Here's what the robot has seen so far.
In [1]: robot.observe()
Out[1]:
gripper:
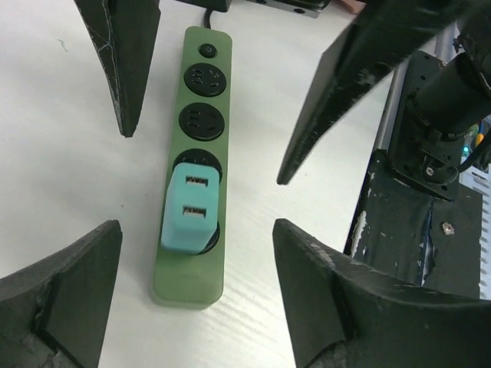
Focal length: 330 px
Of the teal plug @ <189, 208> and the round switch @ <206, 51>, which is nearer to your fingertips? The teal plug
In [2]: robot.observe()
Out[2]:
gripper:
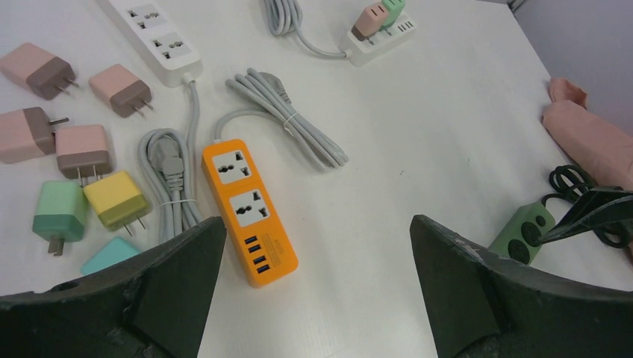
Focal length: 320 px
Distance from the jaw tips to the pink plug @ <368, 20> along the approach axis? 15.6 inches
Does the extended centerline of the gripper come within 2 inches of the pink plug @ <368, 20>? Nope
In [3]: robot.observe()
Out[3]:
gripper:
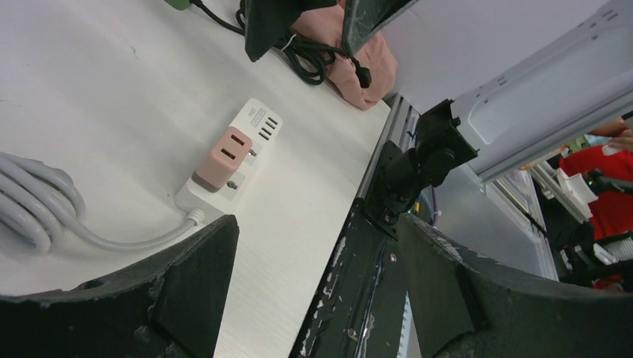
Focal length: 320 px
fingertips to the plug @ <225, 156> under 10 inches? Yep
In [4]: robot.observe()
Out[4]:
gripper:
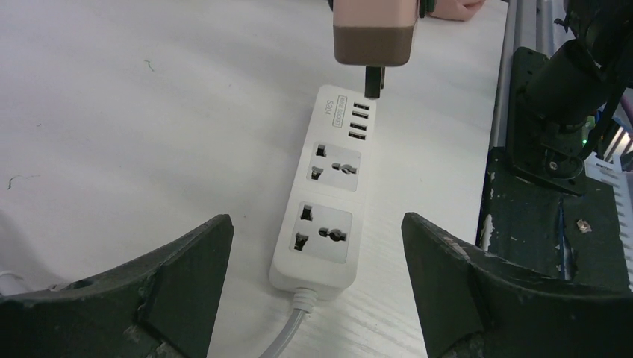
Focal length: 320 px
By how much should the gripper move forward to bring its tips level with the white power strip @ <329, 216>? 1.1 inches
